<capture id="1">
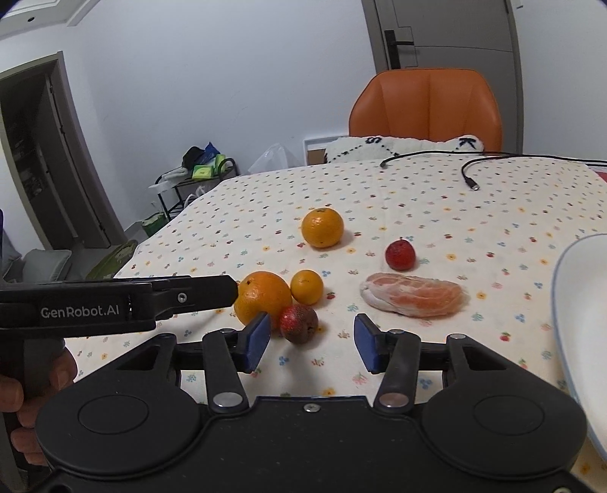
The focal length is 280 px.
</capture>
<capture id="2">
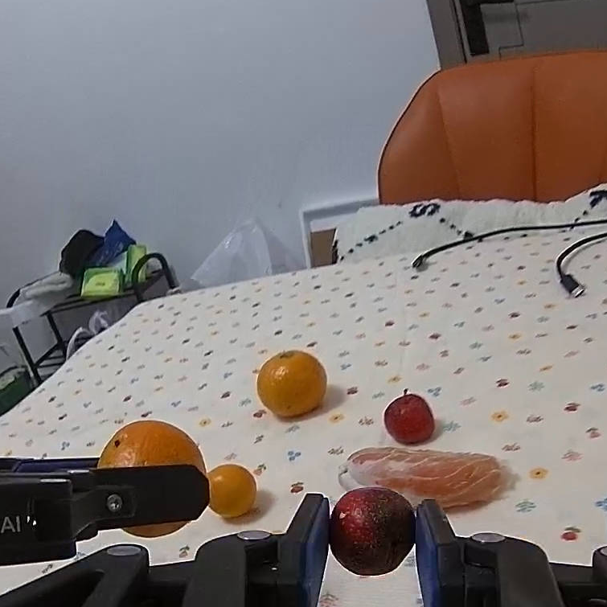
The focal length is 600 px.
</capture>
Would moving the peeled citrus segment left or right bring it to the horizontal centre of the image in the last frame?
left

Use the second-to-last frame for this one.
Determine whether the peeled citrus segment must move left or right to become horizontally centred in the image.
left

